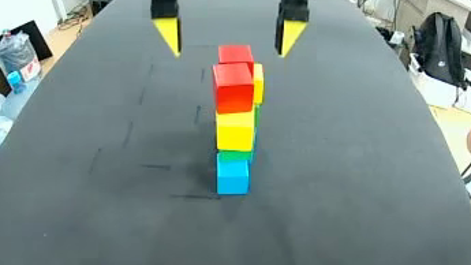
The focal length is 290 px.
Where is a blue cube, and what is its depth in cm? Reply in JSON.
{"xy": [232, 171], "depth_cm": 27.2}
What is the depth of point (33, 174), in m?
0.33
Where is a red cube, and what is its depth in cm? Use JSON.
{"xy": [232, 78], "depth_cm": 21.5}
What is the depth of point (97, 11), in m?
2.30
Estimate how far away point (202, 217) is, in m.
0.28
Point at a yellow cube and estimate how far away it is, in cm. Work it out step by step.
Position in the image: (235, 129)
Endpoints: (216, 130), (253, 130)
Size in pixels = 253 - 216 = 37 px
Real size ≈ 3.0 cm
Distance from the camera = focal length × real size / size in pixels = 290 × 3.0 / 37 = 23.5 cm
